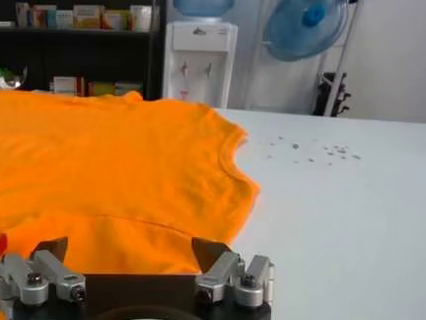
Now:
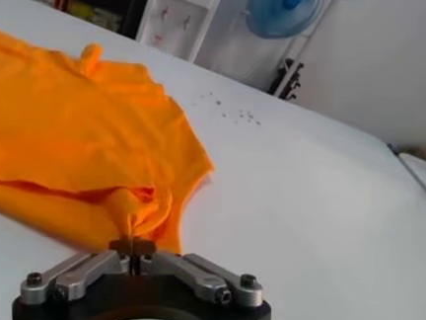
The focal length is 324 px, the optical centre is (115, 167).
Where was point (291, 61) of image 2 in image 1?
[331, 74]
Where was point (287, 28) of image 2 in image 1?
[315, 44]
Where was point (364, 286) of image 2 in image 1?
out of view
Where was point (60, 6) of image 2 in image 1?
[82, 91]
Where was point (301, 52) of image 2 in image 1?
[340, 63]
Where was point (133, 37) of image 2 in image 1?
[159, 98]
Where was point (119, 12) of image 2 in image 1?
[139, 79]
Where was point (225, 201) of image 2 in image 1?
[389, 291]
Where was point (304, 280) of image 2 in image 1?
out of view
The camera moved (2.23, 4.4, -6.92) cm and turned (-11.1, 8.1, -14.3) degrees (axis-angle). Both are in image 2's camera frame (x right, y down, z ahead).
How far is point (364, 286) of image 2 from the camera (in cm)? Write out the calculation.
Same point in image 1: out of view, so can't triangulate
Depth: about 29.4 cm
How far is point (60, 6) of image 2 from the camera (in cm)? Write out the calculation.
Same point in image 1: (82, 91)
Lens distortion: small
Without the rotation = (82, 91) rotated by (11.1, -8.1, 14.3) degrees = (61, 6)
Shift in x = 61 - 60 = 1 px, too small to triangulate
Depth: about 183.6 cm
